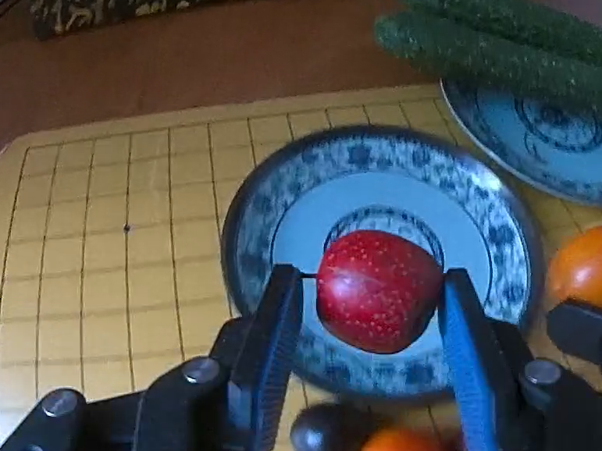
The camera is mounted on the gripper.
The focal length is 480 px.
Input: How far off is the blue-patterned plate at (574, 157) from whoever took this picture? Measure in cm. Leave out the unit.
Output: 28.4
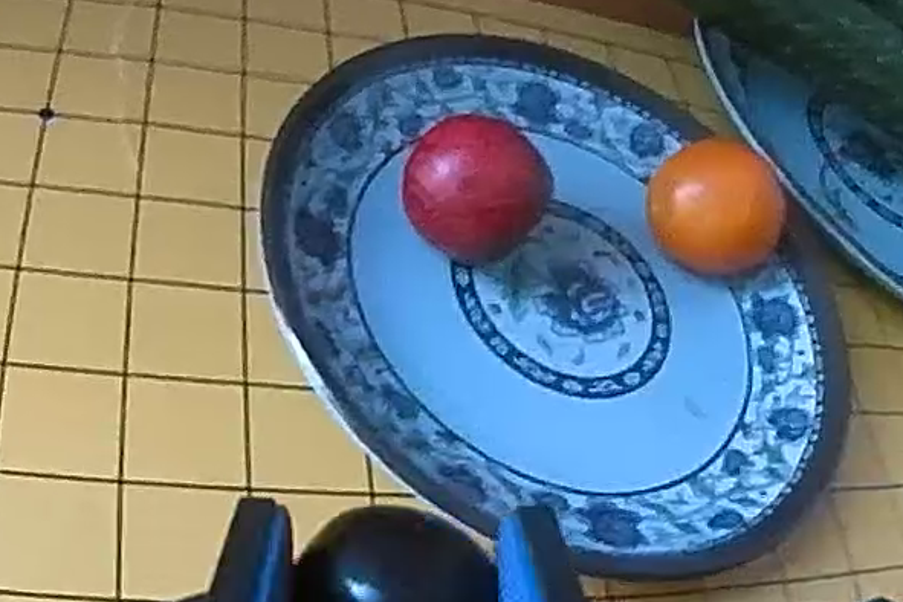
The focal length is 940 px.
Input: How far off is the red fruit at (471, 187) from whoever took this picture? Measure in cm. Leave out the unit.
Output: 19.7
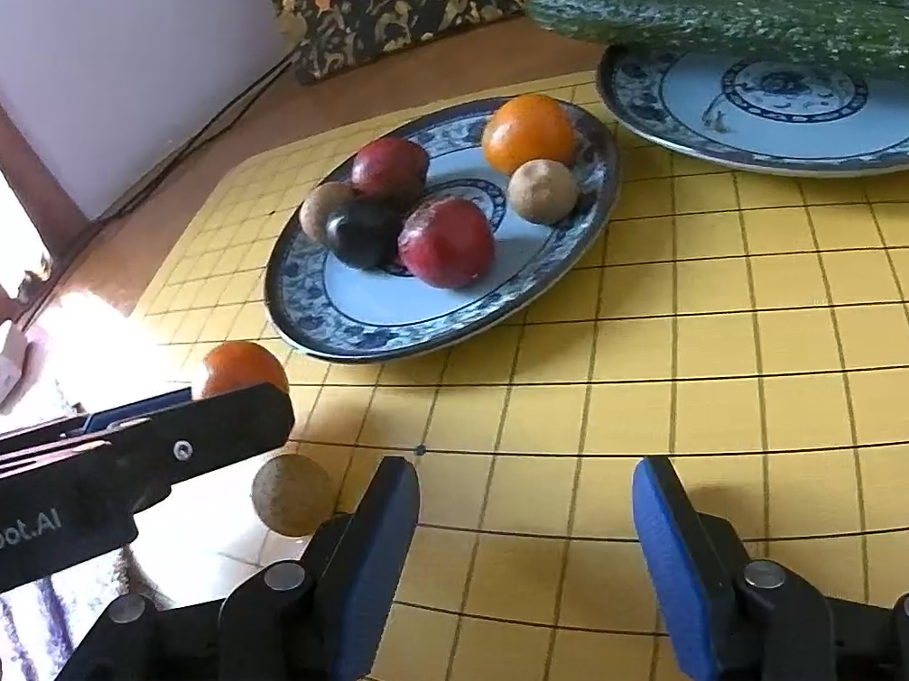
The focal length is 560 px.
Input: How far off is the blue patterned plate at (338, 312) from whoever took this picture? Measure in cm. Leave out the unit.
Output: 20.1
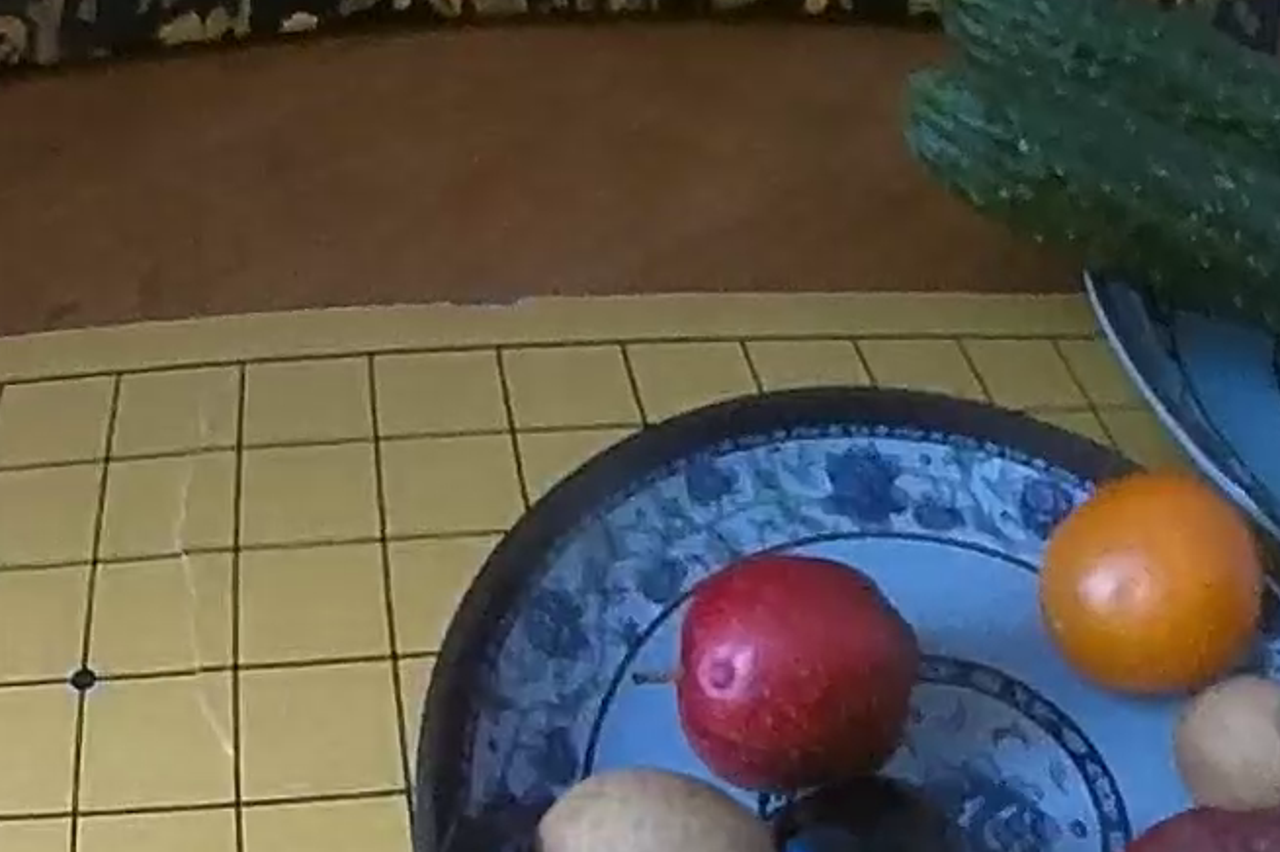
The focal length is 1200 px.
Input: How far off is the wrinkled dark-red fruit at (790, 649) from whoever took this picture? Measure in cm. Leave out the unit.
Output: 14.5
